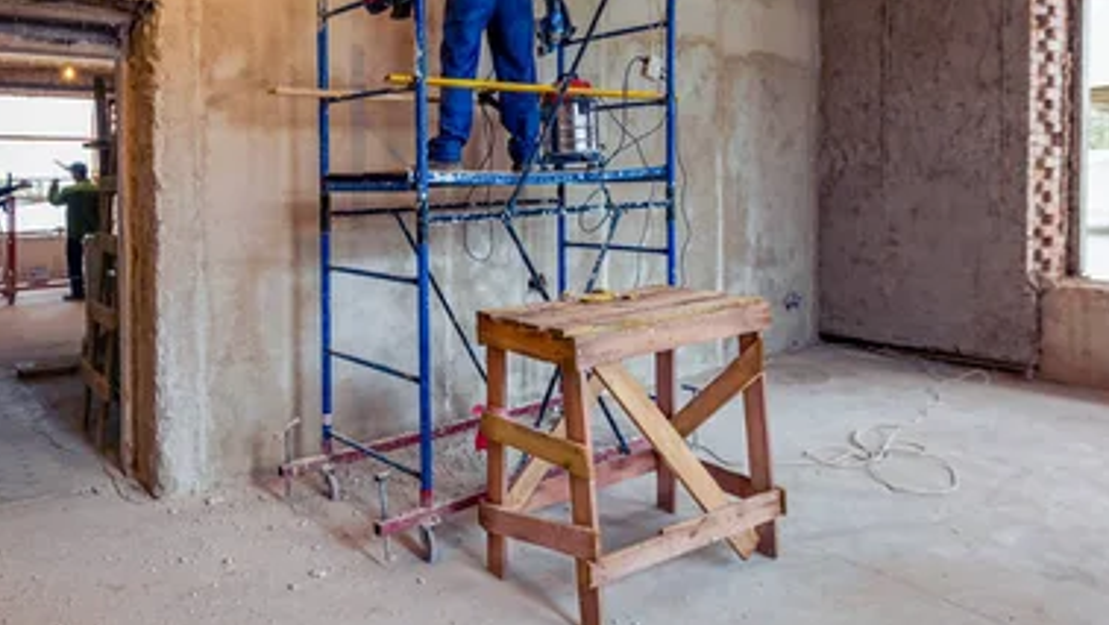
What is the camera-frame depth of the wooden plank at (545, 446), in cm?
243.9
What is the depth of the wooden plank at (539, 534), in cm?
243.6
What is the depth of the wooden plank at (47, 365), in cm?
539.8
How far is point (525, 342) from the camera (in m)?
2.496
